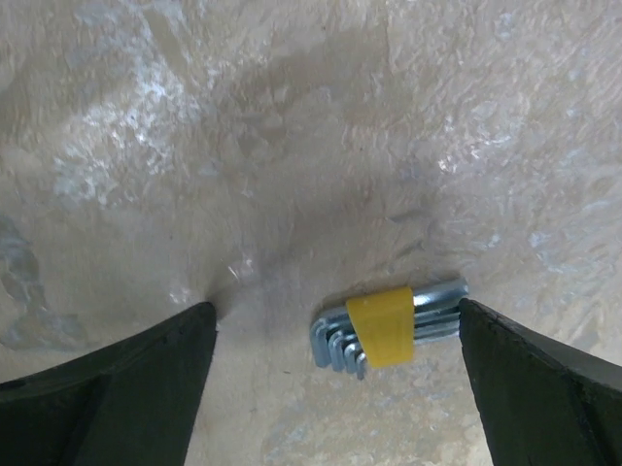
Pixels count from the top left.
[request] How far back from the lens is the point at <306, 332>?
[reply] 159 millimeters
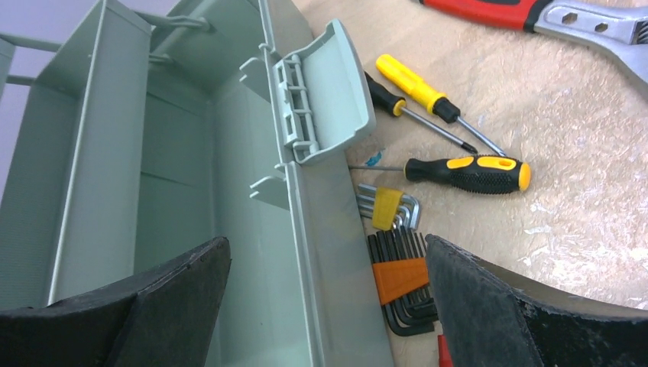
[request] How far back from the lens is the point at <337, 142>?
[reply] 196 millimeters
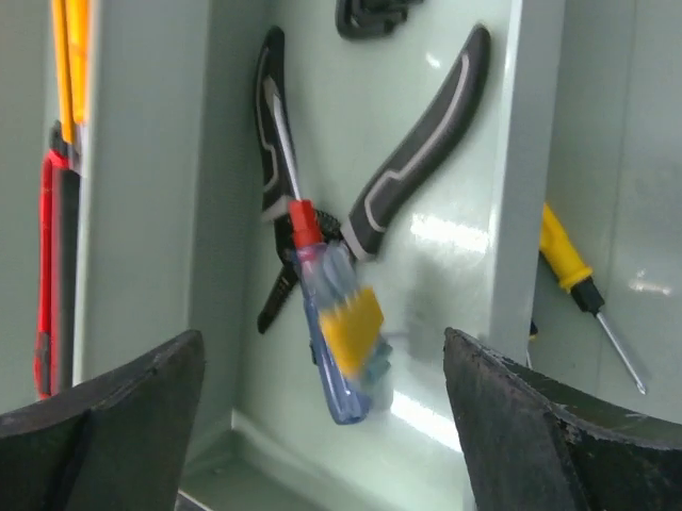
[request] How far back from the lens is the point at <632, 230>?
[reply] 259 millimeters
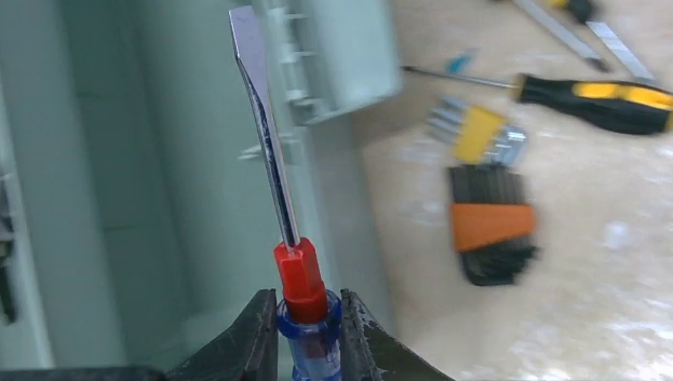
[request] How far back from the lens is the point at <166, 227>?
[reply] 387 millimeters
